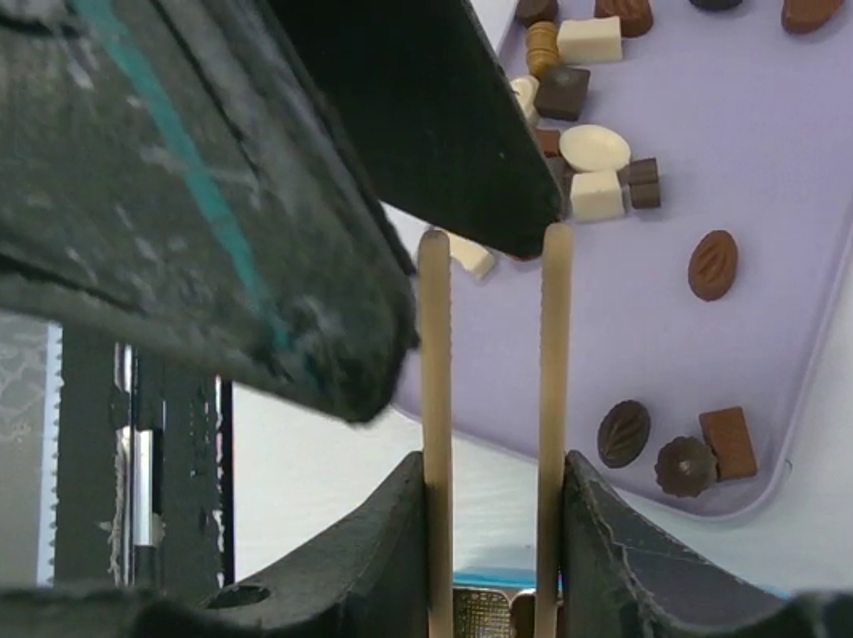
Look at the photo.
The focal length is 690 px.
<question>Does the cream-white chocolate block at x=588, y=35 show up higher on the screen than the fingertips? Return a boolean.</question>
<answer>True</answer>
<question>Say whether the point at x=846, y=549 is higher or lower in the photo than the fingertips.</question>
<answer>Lower</answer>
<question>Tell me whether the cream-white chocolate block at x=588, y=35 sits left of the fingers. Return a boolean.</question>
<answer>False</answer>
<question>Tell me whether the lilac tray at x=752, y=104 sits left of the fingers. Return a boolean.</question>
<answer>False</answer>
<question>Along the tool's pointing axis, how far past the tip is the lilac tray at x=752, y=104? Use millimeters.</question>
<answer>278 millimeters</answer>
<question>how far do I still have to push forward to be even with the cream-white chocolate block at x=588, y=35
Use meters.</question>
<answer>0.317 meters</answer>
